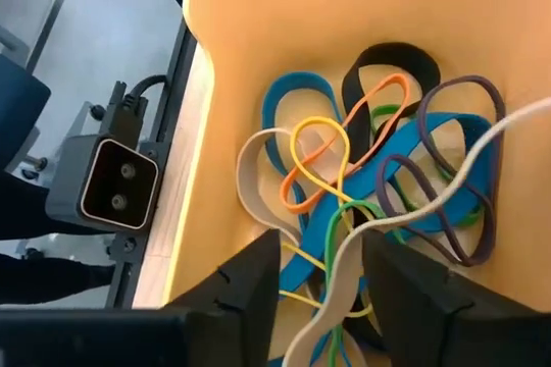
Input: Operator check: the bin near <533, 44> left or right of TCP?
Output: Right
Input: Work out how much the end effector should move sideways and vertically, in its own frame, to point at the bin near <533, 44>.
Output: Right: 3.1 in / up: 2.4 in
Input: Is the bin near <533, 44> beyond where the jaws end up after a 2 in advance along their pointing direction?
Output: No
